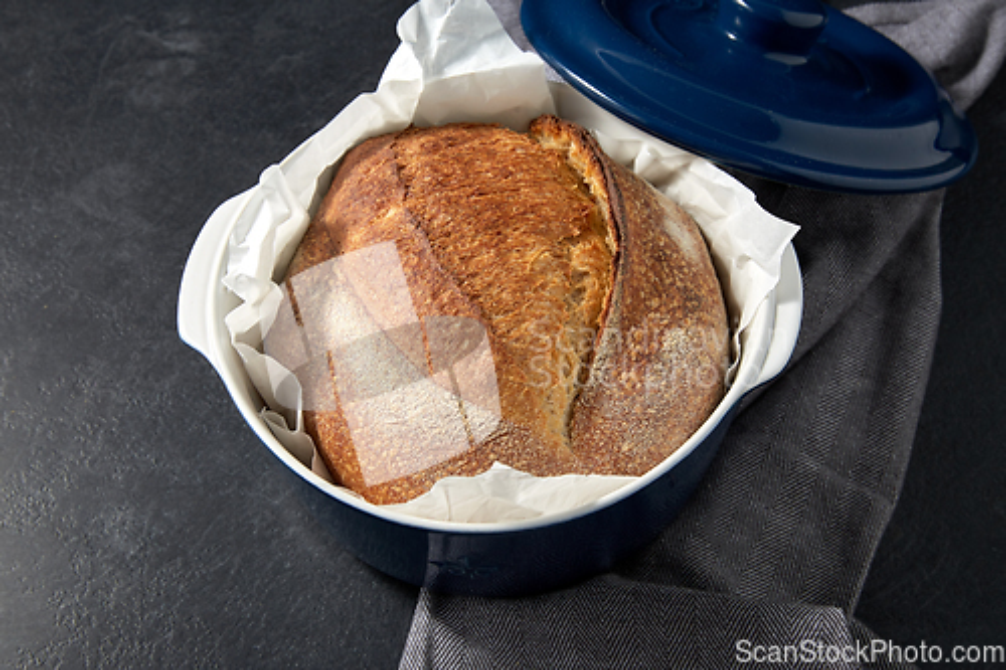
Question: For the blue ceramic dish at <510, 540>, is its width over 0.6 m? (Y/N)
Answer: N

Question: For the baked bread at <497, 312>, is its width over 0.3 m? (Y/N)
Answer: N

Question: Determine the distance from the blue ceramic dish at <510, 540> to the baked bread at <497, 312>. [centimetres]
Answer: 10 cm

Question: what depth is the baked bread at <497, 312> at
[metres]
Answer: 0.59 m

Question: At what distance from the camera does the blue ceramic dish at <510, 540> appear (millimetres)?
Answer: 564 mm

